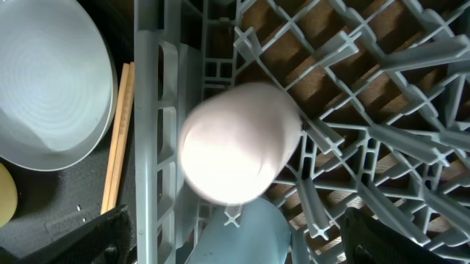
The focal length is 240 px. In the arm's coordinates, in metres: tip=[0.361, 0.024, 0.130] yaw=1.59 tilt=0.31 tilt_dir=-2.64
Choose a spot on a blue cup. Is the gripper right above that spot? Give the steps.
Blue cup: at (250, 234)
Where the gripper would land: (241, 188)
Offset right in the image: about 0.002 m
Offset up in the image: about -0.049 m
Image right, in the arm's axes = (cos(yaw), sin(yaw)) = (cos(1.59), sin(1.59)) = (-0.019, 1.000)
Image up, in the arm's axes = (-sin(yaw), cos(yaw)) = (-1.000, -0.019)
Move = offset right * image right + offset up * image up = 0.002 * (-0.019, 1.000) + (-0.049) * (-1.000, -0.019) = (0.049, 0.003) m
Goal = tip + move = (0.361, 0.024) + (0.049, 0.003) = (0.410, 0.027) m
Distance to move = sqrt(0.049^2 + 0.003^2) = 0.049 m
Lined up (within 0.02 m)? 0.049 >= 0.02, so no
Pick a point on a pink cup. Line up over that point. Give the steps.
Pink cup: at (239, 142)
Where the gripper would land: (241, 188)
Offset right in the image: about -0.003 m
Offset up in the image: about 0.024 m
Image right, in the arm's axes = (cos(yaw), sin(yaw)) = (cos(1.59), sin(1.59)) = (-0.019, 1.000)
Image up, in the arm's axes = (-sin(yaw), cos(yaw)) = (-1.000, -0.019)
Move = offset right * image right + offset up * image up = -0.003 * (-0.019, 1.000) + 0.024 * (-1.000, -0.019) = (-0.024, -0.003) m
Goal = tip + move = (0.361, 0.024) + (-0.024, -0.003) = (0.337, 0.021) m
Distance to move = sqrt((-0.024)^2 + (-0.003)^2) = 0.024 m
Already lined up (within 0.02 m)? 0.024 >= 0.02, so no
